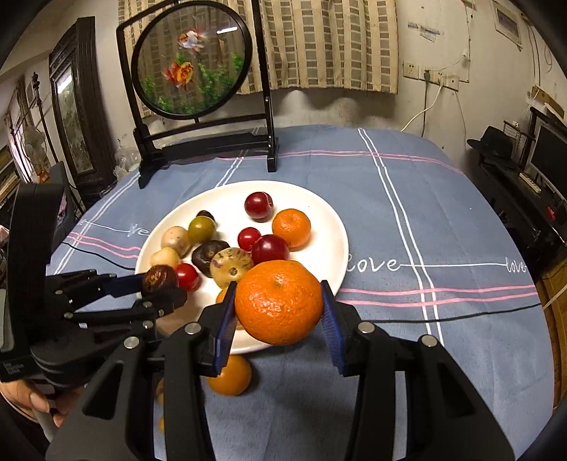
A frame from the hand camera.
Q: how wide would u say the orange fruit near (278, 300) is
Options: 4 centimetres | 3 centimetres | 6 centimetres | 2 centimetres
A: 4 centimetres
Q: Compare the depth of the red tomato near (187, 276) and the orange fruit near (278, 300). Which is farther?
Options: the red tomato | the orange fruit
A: the red tomato
